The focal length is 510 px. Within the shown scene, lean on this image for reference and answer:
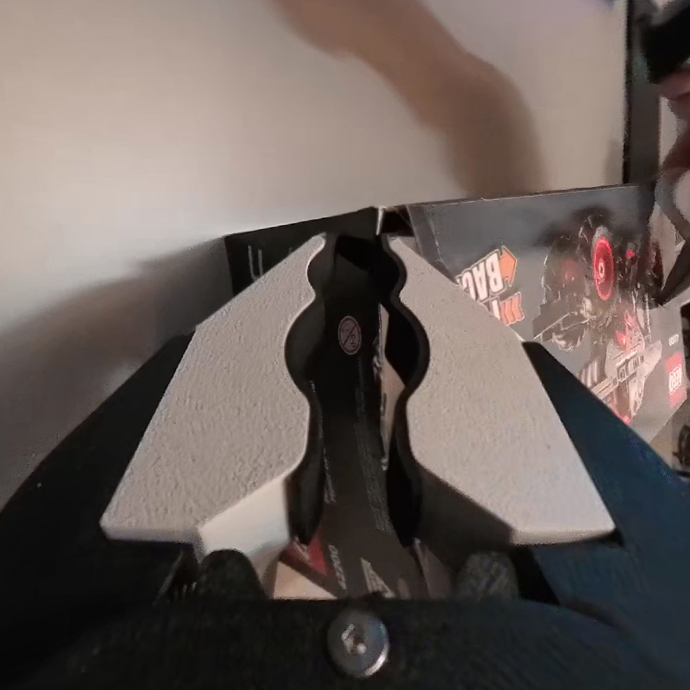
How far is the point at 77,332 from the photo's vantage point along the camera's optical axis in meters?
0.170

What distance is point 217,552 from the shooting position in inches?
2.52

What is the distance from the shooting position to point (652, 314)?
0.918ft

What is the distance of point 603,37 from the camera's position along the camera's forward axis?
1.472 ft

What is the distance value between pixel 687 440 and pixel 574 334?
6.406 ft

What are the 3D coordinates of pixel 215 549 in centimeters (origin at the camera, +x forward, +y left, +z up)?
(6.6, 1.6, -2.4)

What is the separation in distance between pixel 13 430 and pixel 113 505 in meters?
0.115

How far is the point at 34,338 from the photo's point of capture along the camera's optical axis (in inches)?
6.36

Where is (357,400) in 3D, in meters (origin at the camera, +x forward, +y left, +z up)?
(0.150, -0.003, -0.015)

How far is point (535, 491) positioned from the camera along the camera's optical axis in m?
0.070

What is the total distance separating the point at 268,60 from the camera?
0.209 m

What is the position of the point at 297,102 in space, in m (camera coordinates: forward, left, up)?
(0.221, 0.022, 0.111)

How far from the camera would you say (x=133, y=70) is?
173mm

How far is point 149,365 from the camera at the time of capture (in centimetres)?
9.0
